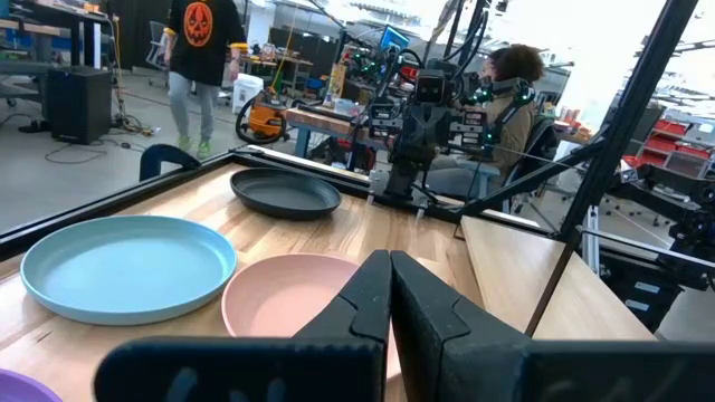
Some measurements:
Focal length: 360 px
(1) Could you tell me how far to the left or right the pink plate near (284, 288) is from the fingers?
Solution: About 9.8 cm left, I think.
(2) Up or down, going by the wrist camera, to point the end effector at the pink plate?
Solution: It's down.
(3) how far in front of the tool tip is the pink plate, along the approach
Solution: Approx. 26.0 cm.
